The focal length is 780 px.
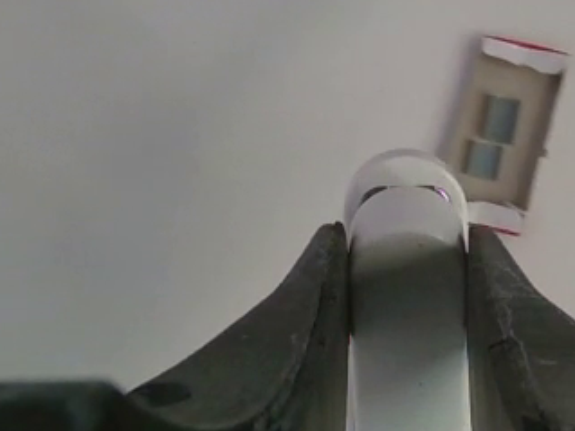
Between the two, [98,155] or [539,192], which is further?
[98,155]

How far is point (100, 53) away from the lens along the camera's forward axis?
1.143 ft

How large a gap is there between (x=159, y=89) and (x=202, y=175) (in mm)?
43

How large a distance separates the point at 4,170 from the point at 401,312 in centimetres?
24.6

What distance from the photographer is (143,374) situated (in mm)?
319

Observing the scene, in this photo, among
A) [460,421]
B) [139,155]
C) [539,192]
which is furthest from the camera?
[139,155]

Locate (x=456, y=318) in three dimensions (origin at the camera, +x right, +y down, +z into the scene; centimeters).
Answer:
(3.1, 1.9, 14.1)

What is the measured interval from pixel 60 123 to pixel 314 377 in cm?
28.0

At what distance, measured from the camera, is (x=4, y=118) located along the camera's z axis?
1.142ft

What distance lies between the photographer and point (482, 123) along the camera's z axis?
0.318 meters

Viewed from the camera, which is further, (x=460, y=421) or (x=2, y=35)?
(x=2, y=35)

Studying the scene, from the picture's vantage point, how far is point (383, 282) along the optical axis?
0.138m

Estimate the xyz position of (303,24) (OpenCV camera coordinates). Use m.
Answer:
(0.008, -0.083, 0.339)

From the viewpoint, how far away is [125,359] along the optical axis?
0.321 meters

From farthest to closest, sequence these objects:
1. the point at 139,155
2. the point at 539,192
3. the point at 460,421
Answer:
the point at 139,155 → the point at 539,192 → the point at 460,421

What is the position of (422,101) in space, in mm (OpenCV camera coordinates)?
(58, -48, 324)

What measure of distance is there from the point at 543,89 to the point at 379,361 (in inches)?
8.24

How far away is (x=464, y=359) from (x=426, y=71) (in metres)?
0.204

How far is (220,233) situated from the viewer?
32.6 cm

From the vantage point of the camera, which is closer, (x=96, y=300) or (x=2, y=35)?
(x=96, y=300)

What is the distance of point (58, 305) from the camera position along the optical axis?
0.329 m

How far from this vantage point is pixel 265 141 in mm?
331

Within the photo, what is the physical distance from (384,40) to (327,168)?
62mm
